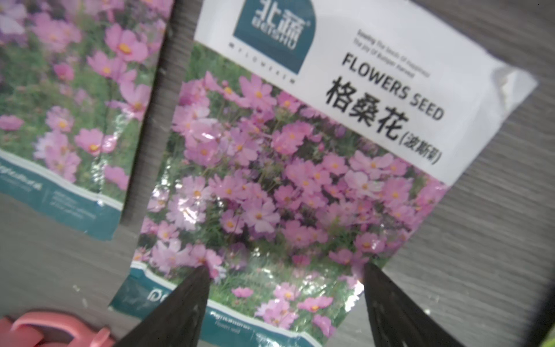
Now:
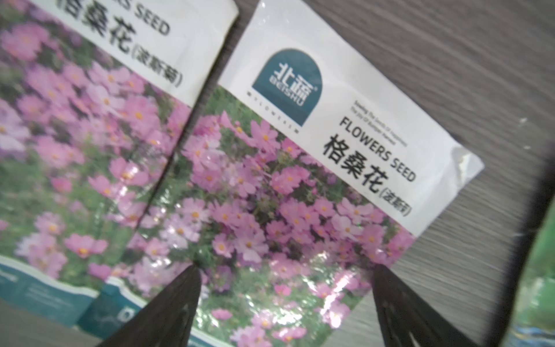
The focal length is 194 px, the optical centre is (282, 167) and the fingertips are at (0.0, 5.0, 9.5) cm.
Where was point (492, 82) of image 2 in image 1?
out of view
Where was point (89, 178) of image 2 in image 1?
[88, 58]
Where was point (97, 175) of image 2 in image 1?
[95, 52]
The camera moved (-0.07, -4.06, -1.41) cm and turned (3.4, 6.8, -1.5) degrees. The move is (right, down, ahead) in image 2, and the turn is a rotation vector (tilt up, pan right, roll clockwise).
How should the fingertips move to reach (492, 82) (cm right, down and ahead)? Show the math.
In image 1: out of view, so can't triangulate
Depth ≈ 8.0 cm
Right of the camera ≈ 8.7 cm
Down from the camera ≈ -3.3 cm
Offset = (right, down, depth) - fingertips = (8.7, -3.3, 8.0) - (0.0, 5.0, 9.5) = (8.7, -8.3, -1.5) cm
Between the fingers? no
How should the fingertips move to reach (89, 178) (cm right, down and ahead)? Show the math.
In image 1: (88, 58)
Lens distortion: small
With the camera's turn undone = (88, 58) rotated by (-3.4, -6.8, 1.5) degrees = (47, 53)
Shift in y = 53 - 178 = -125 px
Pixels from centre = 53 - 167 = -114 px
Depth = (focal length · move down - pixels from centre · move ahead) / shift = (194 · (-4.06) - (-114) · (-1.41)) / (-125) = (-787.64 - 160.74) / (-125) = -948.38 / (-125) = 7.6 cm
Right of the camera = (x - centre x) · depth / focal length = (89 - 282) · 7.6 / 194 = -7.6 cm
Down from the camera = (y - centre y) · depth / focal length = (178 - 167) · 7.6 / 194 = 0.4 cm
Offset = (right, down, depth) - fingertips = (-7.6, 0.4, 7.6) - (0.0, 5.0, 9.5) = (-7.6, -4.6, -1.9) cm
Between the fingers? no
